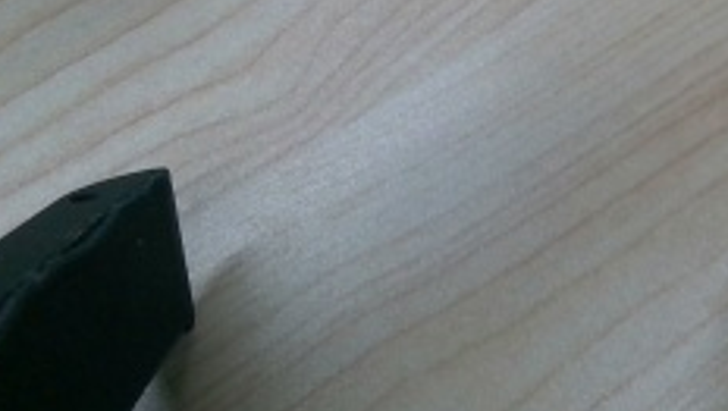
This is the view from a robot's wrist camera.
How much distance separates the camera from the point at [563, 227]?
9.9 centimeters
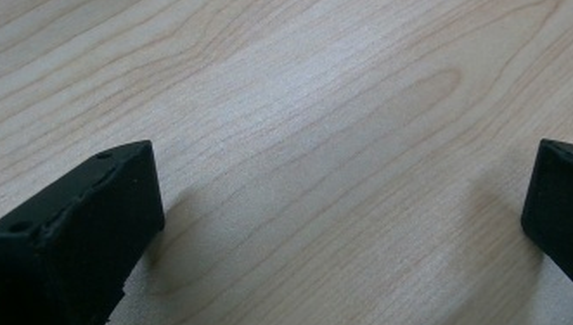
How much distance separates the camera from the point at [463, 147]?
10.2 centimeters
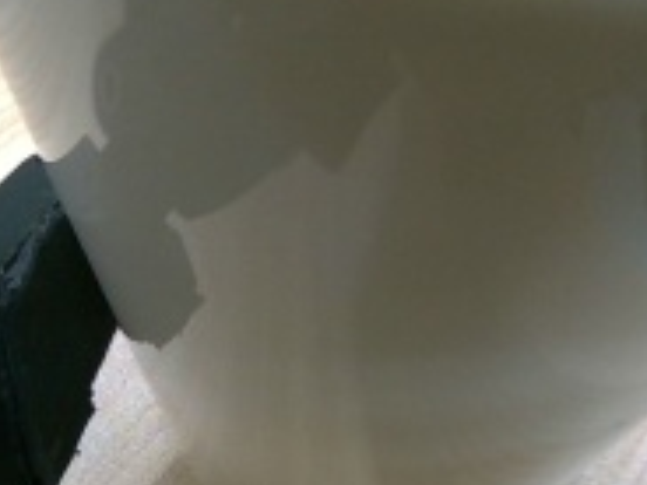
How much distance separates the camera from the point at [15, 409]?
7.4 centimeters
